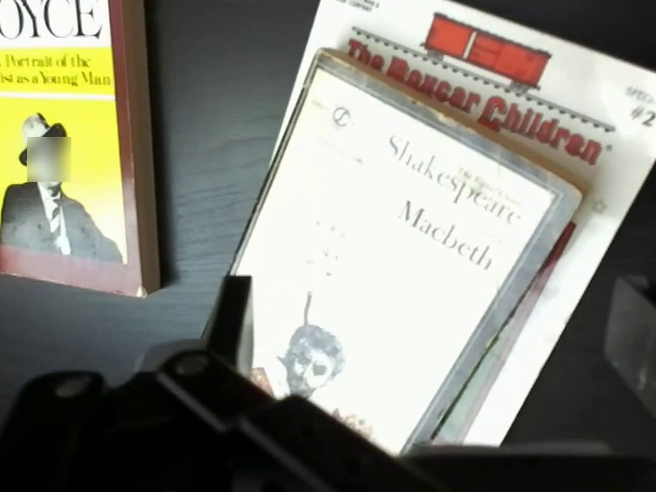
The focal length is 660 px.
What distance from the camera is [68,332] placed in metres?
0.370

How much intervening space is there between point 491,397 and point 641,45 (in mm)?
138

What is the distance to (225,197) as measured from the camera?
0.306 metres

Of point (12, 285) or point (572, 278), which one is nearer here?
point (572, 278)

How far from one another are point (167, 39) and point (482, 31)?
0.474 ft

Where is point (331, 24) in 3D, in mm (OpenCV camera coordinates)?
(1, -87, 257)

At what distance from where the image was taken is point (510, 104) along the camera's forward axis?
0.235 meters

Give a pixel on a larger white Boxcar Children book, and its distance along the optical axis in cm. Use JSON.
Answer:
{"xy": [588, 90], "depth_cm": 22.3}

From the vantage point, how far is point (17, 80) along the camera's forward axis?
12.61 inches

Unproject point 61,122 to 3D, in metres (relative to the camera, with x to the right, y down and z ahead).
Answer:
(-0.130, -0.060, 0.316)

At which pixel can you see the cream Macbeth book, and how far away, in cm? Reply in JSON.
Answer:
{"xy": [389, 268], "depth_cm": 25.1}

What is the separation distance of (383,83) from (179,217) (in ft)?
0.434

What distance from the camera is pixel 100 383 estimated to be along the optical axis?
0.358ft

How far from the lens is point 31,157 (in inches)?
12.93

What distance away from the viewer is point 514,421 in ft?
0.911

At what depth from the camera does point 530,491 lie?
0.090 meters

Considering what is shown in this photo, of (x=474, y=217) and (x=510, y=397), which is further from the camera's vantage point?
(x=510, y=397)

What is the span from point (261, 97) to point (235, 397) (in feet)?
0.663
